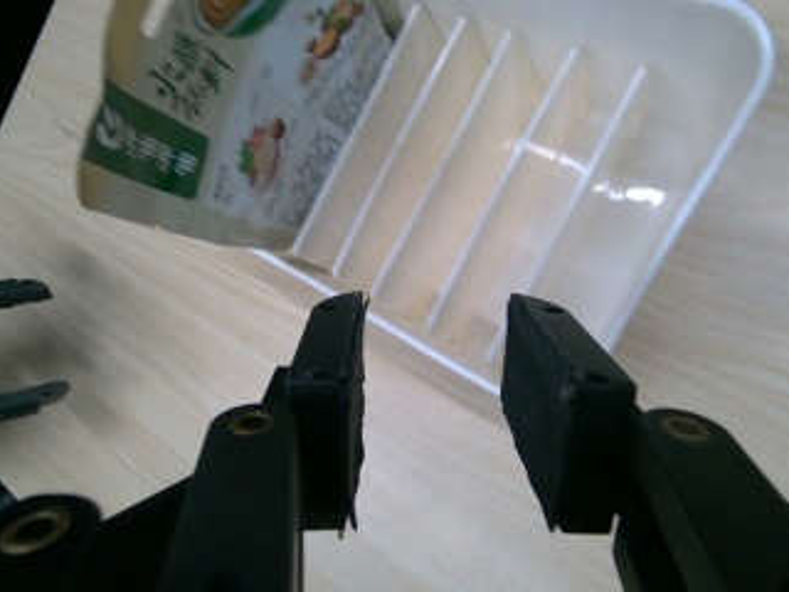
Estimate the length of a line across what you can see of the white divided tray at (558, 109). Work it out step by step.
Actual size: about 14.8 cm
Opposite edges: (388, 62), (676, 234)
Size in pixels = sqrt((676 - 388)^2 + (234 - 62)^2) = 335 px
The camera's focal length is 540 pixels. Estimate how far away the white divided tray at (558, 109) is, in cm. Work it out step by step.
Distance = focal length * actual size / size in pixels = 540 * 14.8 / 335 = 23.9 cm
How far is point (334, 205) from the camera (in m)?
0.236
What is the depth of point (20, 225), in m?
0.421
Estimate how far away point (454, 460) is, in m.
0.262
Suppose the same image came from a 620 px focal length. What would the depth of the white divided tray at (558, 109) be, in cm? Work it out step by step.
Distance = focal length * actual size / size in pixels = 620 * 14.8 / 335 = 27.4 cm
